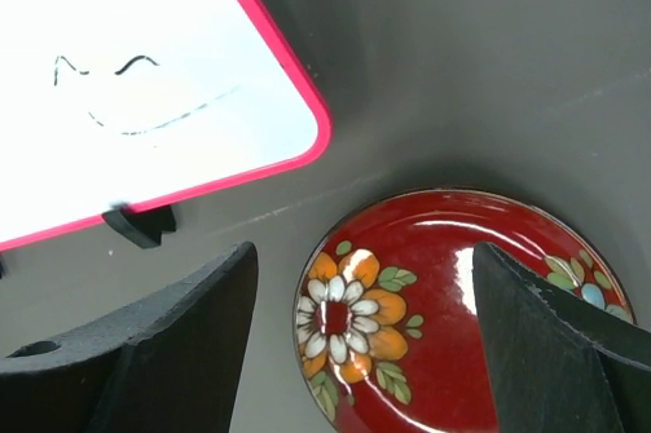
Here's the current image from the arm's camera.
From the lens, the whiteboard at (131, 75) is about 0.192 m away.
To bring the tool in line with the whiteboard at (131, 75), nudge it left.
